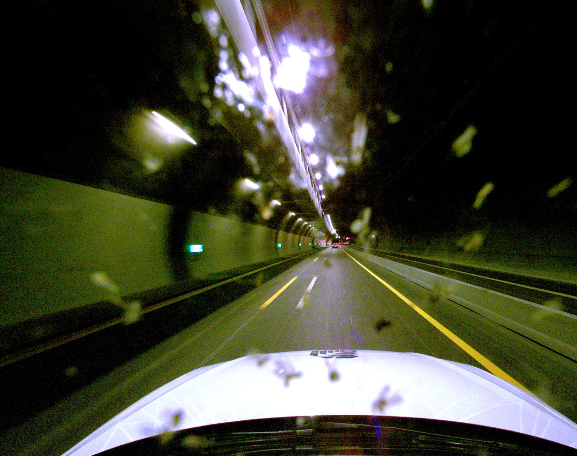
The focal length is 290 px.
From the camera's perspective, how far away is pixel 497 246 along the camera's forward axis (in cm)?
1626

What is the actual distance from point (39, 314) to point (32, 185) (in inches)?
105

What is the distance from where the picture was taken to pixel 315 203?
91.4ft

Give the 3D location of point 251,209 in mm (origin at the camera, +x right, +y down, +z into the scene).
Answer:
(-2391, -1268, 20508)

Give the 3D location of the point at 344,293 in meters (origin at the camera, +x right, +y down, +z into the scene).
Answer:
(1.75, 1.97, 8.46)

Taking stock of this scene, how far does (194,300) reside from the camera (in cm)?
829

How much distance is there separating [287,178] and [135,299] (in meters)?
9.64

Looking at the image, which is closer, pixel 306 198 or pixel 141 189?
pixel 141 189

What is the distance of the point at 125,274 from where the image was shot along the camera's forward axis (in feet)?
31.2

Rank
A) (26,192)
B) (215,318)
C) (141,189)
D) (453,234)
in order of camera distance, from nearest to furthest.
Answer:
(215,318) < (26,192) < (141,189) < (453,234)

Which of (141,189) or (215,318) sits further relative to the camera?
(141,189)

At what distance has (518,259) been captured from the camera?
1413 centimetres

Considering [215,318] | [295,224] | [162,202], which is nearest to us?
[215,318]

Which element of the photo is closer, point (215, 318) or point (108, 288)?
point (215, 318)

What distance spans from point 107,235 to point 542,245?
1803cm

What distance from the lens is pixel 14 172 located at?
649cm

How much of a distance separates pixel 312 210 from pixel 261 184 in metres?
12.9

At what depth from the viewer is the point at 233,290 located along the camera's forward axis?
32.7 feet

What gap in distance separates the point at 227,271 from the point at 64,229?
931 cm

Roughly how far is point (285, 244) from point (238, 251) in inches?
729

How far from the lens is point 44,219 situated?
723 centimetres

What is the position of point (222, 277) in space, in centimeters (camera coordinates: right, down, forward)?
(-284, 223, 1337)

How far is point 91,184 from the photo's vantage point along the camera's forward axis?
8.13 m
